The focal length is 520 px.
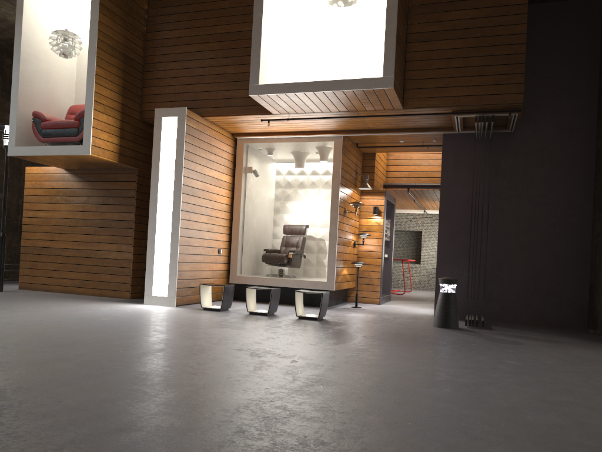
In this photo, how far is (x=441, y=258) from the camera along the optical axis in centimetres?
860

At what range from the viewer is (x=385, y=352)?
492 cm

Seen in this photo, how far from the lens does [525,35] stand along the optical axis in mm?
6977

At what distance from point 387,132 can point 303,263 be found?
3.51 metres

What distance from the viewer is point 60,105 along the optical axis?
29.8 ft

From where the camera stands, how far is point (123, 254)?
8.91 meters

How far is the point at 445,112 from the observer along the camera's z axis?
7.51 meters

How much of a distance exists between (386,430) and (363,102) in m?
5.53

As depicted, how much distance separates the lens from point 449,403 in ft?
10.6

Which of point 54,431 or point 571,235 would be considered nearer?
point 54,431

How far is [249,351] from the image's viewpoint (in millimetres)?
4606

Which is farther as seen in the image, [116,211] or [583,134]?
[116,211]

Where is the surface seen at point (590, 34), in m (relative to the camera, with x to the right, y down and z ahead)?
(4.44, -3.34, 7.99)

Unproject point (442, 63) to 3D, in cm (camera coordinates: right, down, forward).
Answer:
(199, -264, 731)

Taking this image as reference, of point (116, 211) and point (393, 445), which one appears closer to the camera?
point (393, 445)

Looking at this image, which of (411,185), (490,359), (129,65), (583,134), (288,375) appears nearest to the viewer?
(288,375)

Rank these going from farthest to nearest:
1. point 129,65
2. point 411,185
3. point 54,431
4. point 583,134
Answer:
point 411,185 → point 129,65 → point 583,134 → point 54,431

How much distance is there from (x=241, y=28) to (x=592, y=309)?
687 cm

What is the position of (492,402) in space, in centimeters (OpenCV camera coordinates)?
(121, 95, 329)

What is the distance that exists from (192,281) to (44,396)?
219 inches

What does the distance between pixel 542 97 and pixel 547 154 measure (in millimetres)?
896

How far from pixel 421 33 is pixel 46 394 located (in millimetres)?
6727

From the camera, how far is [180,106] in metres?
8.64
